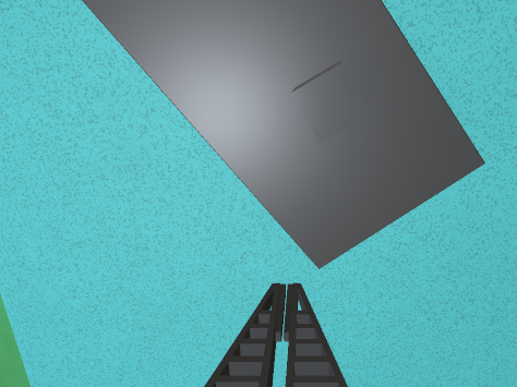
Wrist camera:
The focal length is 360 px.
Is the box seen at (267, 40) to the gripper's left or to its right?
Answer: left
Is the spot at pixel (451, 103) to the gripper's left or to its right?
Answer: right
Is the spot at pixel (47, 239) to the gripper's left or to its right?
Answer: left
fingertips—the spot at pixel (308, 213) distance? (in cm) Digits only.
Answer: 11.0
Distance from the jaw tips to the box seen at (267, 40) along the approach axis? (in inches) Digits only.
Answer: 4.4
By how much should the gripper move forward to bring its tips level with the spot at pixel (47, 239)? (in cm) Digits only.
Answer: 19.6
